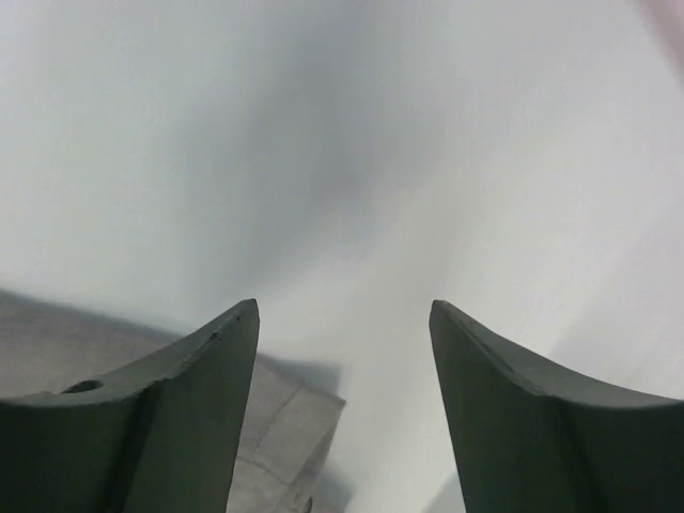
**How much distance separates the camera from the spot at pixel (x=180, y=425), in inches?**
Around 3.2 in

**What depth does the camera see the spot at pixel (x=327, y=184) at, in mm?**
Around 187 mm

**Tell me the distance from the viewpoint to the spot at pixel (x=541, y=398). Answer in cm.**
Around 6.5 cm

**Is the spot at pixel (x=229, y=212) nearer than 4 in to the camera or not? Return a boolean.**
False

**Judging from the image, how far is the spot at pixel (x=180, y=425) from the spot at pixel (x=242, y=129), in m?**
Around 0.122 m

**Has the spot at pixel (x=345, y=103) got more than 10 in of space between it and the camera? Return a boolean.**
False

